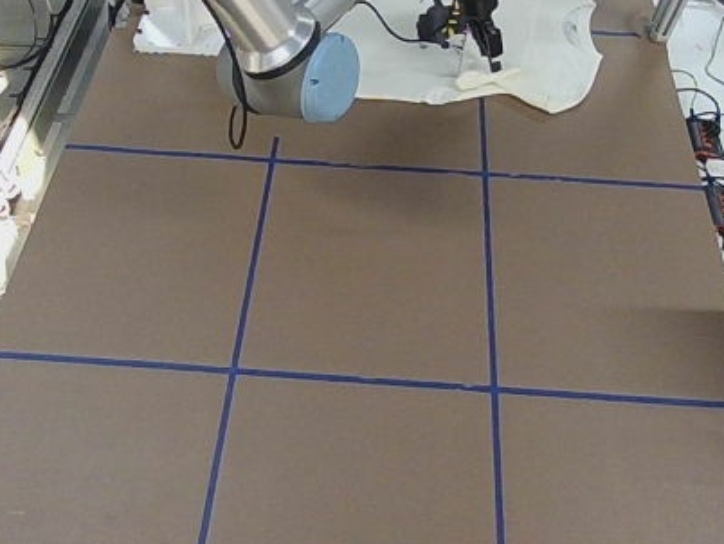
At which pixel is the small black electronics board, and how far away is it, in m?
(705, 132), 1.373 m
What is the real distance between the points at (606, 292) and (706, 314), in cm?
16.0
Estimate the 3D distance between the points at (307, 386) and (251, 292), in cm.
18.4
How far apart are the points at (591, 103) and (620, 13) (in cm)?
29.9
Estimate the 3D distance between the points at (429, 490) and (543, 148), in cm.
65.5
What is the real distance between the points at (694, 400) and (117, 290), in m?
0.915
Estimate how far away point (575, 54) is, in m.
1.408
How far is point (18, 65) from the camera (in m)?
2.381
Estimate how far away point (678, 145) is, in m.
1.273
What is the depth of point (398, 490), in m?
0.924
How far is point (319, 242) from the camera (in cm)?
115.0
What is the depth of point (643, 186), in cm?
122.2
